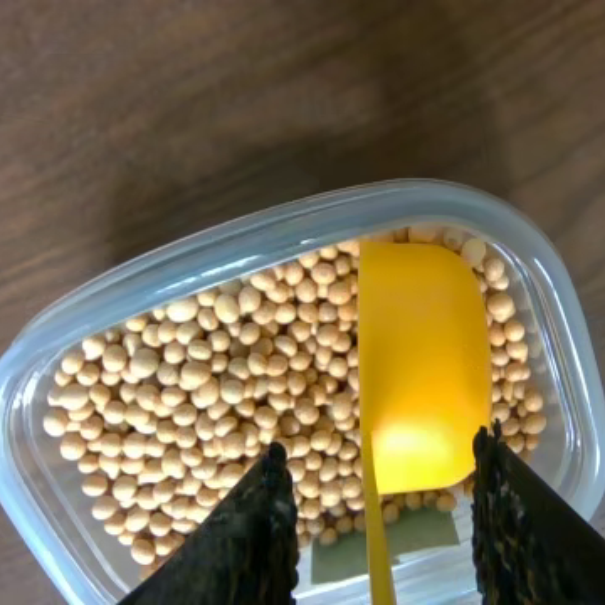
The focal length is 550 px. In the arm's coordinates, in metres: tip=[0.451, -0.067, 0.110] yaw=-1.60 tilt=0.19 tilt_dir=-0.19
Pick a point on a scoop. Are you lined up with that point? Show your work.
Scoop: at (412, 299)
Where the gripper would land: (362, 365)
Offset right in the picture: about 0.012 m
Offset up in the picture: about 0.025 m
Picture right, in the arm's axes = (cos(yaw), sin(yaw)) = (cos(-1.60), sin(-1.60)) = (-0.029, -1.000)
Picture up, in the arm's axes = (-sin(yaw), cos(yaw)) = (1.000, -0.029)
Move = offset right * picture right + offset up * picture up = 0.012 * (-0.029, -1.000) + 0.025 * (1.000, -0.029) = (0.025, -0.013) m
Goal = tip + move = (0.451, -0.067) + (0.025, -0.013) = (0.476, -0.080) m
Distance to move = sqrt(0.025^2 + (-0.013)^2) = 0.028 m
Lined up (within 0.02 m)? 0.028 >= 0.02, so no
